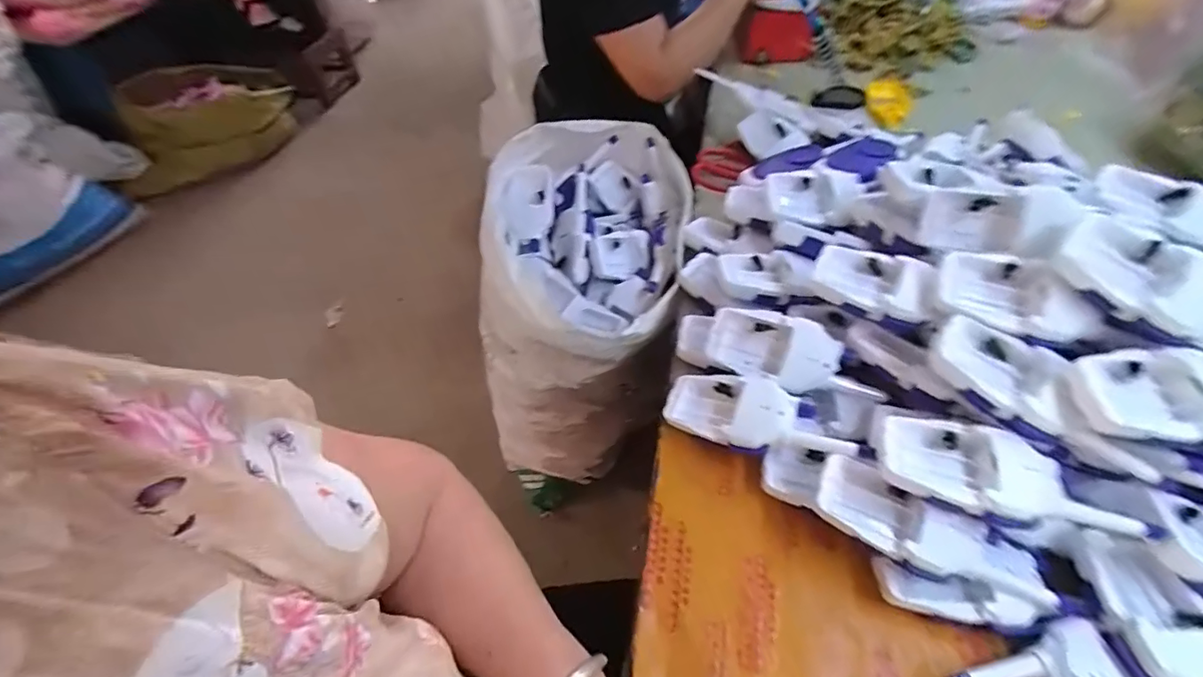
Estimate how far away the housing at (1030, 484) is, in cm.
35.6
